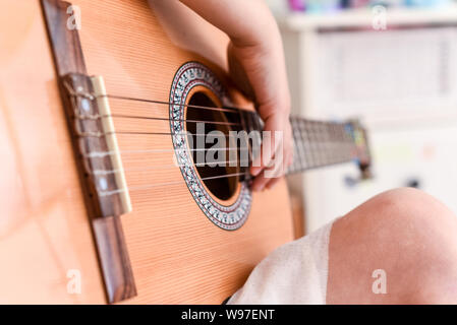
**Question:** how long is the guitar soundhole at column 209, row 148 actually, not in the image
a) 41mm
b) 84mm
**Answer:** b

**Question:** Planning a pinch grasp: is the guitar neck at column 321, row 142 narrower than the 30mm finger gap?
a) No
b) Yes
**Answer:** a

**Question:** ok so the guitar soundhole at column 209, row 148 and the guitar neck at column 321, row 142, which one is further away from the camera in this shot
a) the guitar soundhole
b) the guitar neck
**Answer:** b

